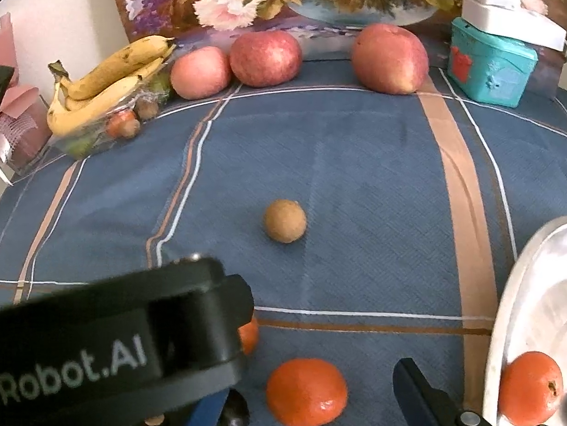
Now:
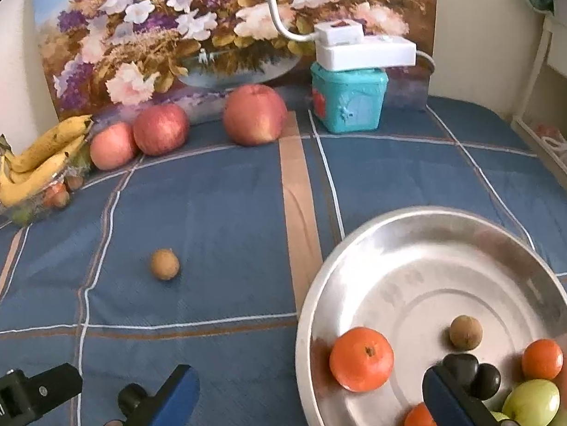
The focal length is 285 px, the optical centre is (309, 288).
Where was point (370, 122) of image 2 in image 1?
[511, 99]
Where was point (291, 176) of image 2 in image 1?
[445, 139]
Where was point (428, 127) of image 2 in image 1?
[559, 120]
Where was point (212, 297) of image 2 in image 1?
[354, 279]
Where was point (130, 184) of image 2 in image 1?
[224, 115]
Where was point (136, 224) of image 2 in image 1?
[236, 162]
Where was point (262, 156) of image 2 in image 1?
[403, 108]
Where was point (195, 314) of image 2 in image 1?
[328, 298]
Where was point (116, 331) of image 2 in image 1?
hidden
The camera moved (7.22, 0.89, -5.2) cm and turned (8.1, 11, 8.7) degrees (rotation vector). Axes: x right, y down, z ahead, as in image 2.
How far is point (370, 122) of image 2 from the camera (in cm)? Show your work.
Same point in image 1: (511, 99)
Lens distortion: too large to triangulate
Estimated depth ≈ 32.4 cm
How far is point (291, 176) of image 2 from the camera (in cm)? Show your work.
Same point in image 1: (445, 139)
Lens distortion: too large to triangulate
Estimated depth ≈ 27.6 cm
